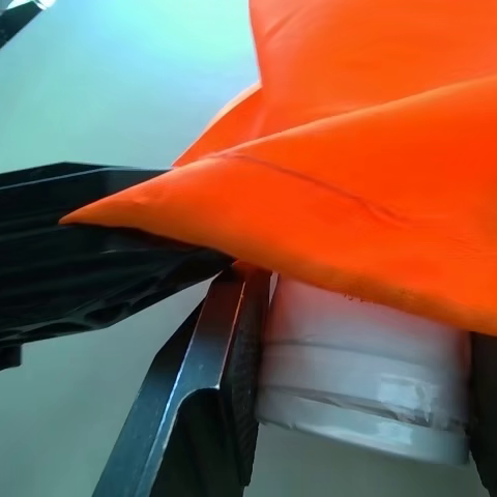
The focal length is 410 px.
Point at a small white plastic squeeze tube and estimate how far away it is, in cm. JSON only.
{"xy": [361, 378], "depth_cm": 6.6}
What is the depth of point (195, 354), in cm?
6.2
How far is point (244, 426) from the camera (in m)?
0.067
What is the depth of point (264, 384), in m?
0.074
